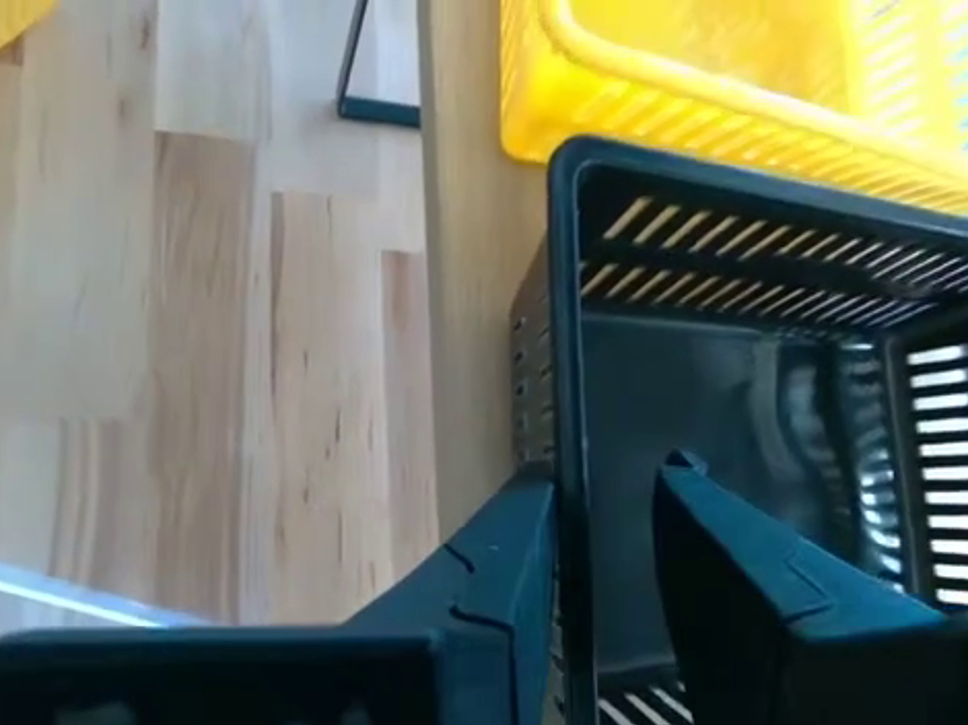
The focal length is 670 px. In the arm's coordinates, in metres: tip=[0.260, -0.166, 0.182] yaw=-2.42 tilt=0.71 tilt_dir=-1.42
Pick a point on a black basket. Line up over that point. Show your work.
Black basket: pixel (812, 332)
Spot straight below the gripper: (370, 510)
Offset right in the picture: about 0.091 m
Offset up in the picture: about 0.047 m
Picture right, in the arm's axes = (cos(yaw), sin(yaw)) = (cos(-2.42), sin(-2.42)) = (-0.751, -0.661)
Picture up, in the arm's axes = (-sin(yaw), cos(yaw)) = (0.661, -0.751)
Move = offset right * picture right + offset up * picture up = 0.091 * (-0.751, -0.661) + 0.047 * (0.661, -0.751) = (-0.037, -0.095) m
Target = tip + move = (0.260, -0.166) + (-0.037, -0.095) = (0.223, -0.261) m
Length of the move = sqrt((-0.037)^2 + (-0.095)^2) = 0.102 m
Already lined up (within 0.02 m)? 0.102 >= 0.02, so no
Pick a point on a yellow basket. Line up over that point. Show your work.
Yellow basket: pixel (890, 99)
Spot straight below the gripper: (370, 510)
Offset right in the picture: about 0.122 m
Offset up in the picture: about 0.125 m
Picture right, in the arm's axes = (cos(yaw), sin(yaw)) = (cos(-2.42), sin(-2.42)) = (-0.751, -0.661)
Picture up, in the arm's axes = (-sin(yaw), cos(yaw)) = (0.661, -0.751)
Move = offset right * picture right + offset up * picture up = 0.122 * (-0.751, -0.661) + 0.125 * (0.661, -0.751) = (-0.009, -0.175) m
Target = tip + move = (0.260, -0.166) + (-0.009, -0.175) = (0.251, -0.341) m
Length of the move = sqrt((-0.009)^2 + (-0.175)^2) = 0.175 m
Already lined up (within 0.02 m)? 0.175 >= 0.02, so no
